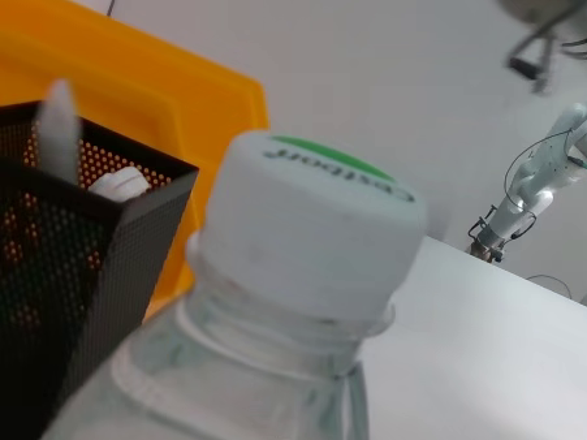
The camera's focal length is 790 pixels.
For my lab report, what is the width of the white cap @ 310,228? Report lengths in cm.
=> The breadth of the white cap @ 310,228 is about 2.9 centimeters.
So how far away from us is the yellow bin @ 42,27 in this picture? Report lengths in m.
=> In this image, the depth of the yellow bin @ 42,27 is roughly 0.487 meters.
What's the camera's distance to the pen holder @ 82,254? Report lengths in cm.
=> Seen from the camera, the pen holder @ 82,254 lies at a depth of 26.0 centimeters.
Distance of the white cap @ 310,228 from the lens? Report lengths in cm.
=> The white cap @ 310,228 sits 10.3 centimeters from the camera.
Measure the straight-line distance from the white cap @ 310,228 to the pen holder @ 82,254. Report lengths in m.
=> The pen holder @ 82,254 lies at a distance from the white cap @ 310,228 of about 0.184 meters.
